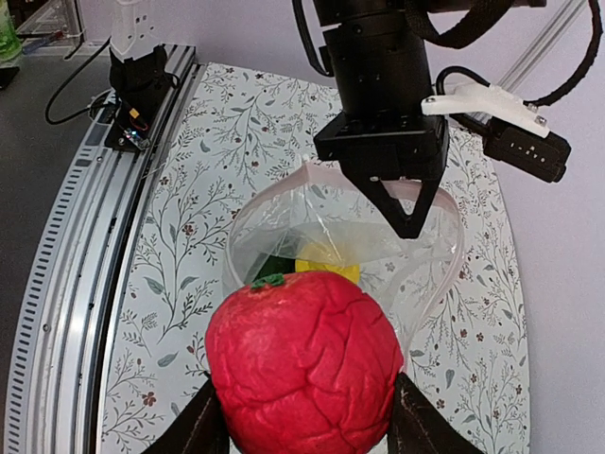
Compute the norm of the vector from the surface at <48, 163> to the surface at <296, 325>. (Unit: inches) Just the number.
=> 22
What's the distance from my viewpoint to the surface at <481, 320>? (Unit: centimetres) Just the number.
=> 50
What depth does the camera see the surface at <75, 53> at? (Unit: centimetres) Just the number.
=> 54
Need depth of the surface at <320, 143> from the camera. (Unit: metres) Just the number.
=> 0.17
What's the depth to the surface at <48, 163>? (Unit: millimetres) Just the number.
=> 420
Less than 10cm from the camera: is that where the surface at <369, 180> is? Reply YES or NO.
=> NO
